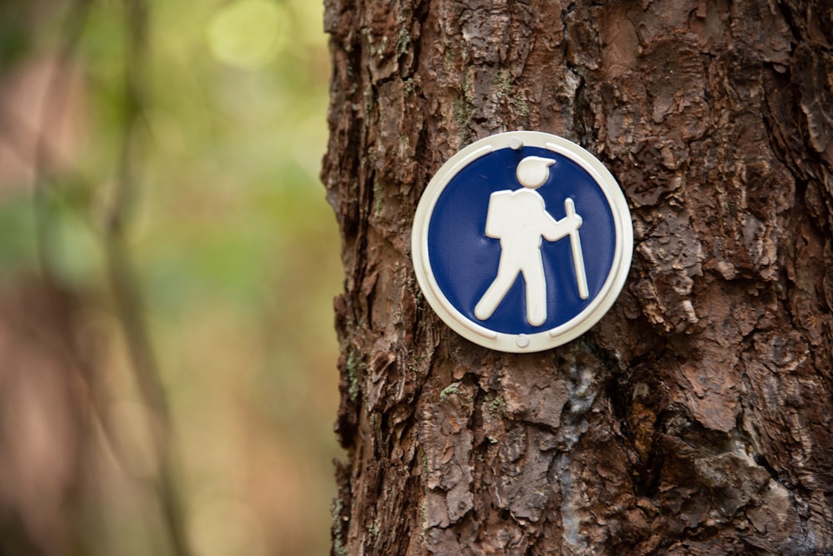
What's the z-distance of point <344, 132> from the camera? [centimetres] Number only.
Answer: 46.4
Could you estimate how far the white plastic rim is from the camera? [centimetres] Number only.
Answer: 39.8
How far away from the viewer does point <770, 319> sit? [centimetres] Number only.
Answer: 41.0
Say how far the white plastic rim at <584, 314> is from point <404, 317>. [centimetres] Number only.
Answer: 7.8
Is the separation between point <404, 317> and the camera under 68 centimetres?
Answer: Yep
